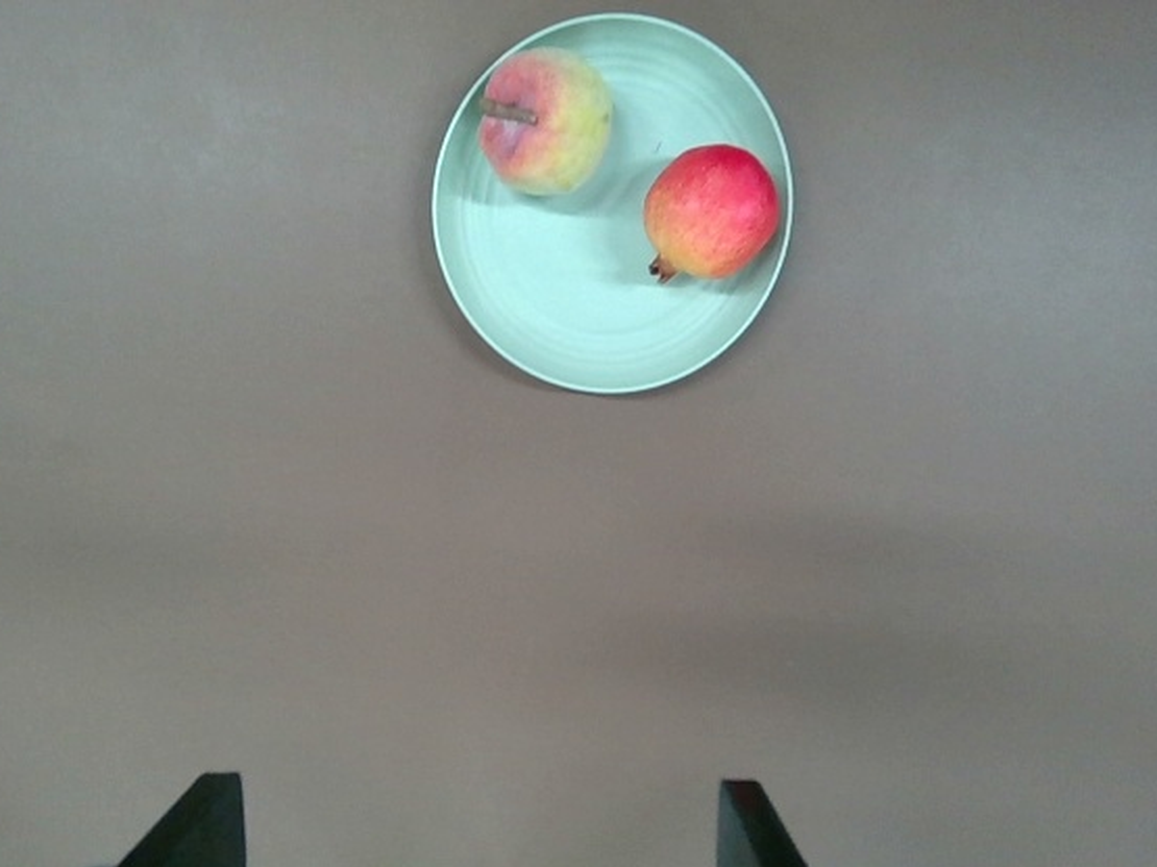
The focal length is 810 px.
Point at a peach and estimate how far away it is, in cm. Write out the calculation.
Location: (547, 103)
Endpoints: (482, 121), (609, 121)
Size in pixels = 609 − 482 = 127 px
True size ≈ 7.4 cm
Depth = focal length × true size / size in pixels = 810 × 7.4 / 127 = 47.2 cm
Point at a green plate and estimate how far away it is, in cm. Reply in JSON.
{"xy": [547, 276], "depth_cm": 53.3}
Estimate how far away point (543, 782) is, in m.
0.632
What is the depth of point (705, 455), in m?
0.566
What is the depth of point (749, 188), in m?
0.463
